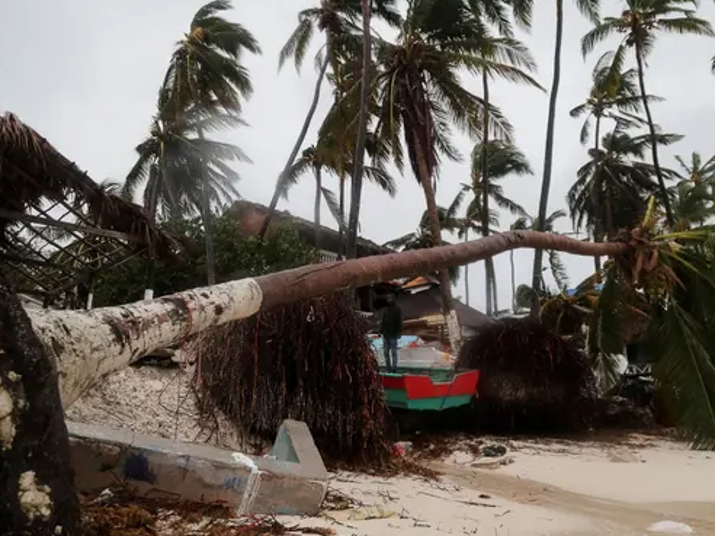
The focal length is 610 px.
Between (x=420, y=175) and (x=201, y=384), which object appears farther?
(x=420, y=175)

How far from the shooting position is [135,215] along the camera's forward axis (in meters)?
8.18

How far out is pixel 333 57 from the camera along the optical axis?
2078cm

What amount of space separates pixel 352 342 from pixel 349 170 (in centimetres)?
1589

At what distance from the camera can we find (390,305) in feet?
32.2

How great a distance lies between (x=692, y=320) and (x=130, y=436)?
33.9 feet

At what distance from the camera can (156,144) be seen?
2470cm

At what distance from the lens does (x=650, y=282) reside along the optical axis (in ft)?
36.2

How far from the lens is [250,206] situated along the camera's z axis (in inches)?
1170

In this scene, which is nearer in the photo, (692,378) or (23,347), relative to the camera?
(23,347)

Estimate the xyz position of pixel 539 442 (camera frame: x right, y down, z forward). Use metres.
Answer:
(3.17, 3.02, 10.41)

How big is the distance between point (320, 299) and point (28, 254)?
475 cm

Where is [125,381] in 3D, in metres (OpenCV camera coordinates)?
(-2.51, 1.23, 6.76)

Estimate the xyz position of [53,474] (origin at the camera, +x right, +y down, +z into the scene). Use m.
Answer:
(-0.91, 0.62, 1.88)

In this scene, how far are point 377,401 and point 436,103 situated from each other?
37.1ft

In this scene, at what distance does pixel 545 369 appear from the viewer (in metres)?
11.2

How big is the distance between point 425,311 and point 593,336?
493 inches

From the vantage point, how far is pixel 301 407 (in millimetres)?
7013

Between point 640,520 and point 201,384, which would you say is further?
point 201,384

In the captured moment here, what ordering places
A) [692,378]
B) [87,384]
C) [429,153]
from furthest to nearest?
[429,153] → [692,378] → [87,384]

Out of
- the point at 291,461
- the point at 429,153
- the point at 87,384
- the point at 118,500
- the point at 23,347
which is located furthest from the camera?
the point at 429,153

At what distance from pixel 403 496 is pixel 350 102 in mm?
12992

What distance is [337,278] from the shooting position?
5.38 metres
